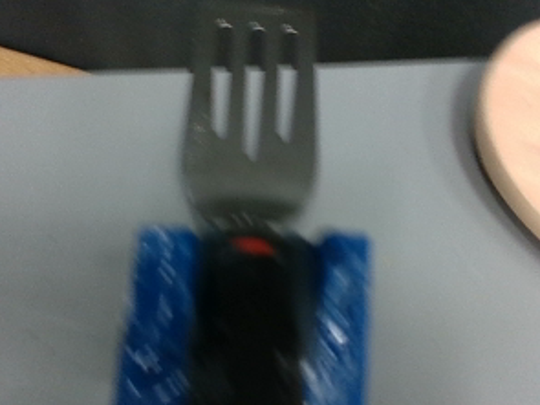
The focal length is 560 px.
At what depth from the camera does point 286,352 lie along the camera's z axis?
0.108 m

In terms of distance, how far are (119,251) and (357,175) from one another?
0.252 feet

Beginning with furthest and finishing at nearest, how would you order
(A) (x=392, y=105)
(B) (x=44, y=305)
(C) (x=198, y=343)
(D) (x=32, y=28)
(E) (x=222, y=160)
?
(D) (x=32, y=28) → (A) (x=392, y=105) → (E) (x=222, y=160) → (B) (x=44, y=305) → (C) (x=198, y=343)

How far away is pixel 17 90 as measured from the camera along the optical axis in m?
0.177

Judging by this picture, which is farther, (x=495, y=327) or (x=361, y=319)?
(x=495, y=327)

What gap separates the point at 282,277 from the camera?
0.379 ft

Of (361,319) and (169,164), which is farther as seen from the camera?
(169,164)

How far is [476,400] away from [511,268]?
42mm

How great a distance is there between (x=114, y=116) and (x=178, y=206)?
0.123 ft

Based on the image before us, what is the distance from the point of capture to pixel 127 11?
0.410m

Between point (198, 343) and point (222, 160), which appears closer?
point (198, 343)

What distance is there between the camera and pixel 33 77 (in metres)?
0.179

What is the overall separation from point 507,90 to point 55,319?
0.153m

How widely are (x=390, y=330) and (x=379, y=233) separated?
3.0 centimetres

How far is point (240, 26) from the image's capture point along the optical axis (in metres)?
0.197

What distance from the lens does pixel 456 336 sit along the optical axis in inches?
6.32

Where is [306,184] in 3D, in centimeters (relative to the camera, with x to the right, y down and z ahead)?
(1.1, -0.6, 17.5)

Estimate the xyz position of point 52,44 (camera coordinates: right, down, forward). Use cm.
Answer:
(-17.7, -12.8, 46.2)

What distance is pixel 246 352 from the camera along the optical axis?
4.20 inches

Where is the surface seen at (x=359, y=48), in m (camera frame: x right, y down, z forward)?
(0.062, -0.106, 0.385)

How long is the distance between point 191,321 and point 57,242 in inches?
2.58

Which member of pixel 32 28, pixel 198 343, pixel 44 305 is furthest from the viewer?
pixel 32 28

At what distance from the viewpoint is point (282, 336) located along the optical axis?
0.109 m
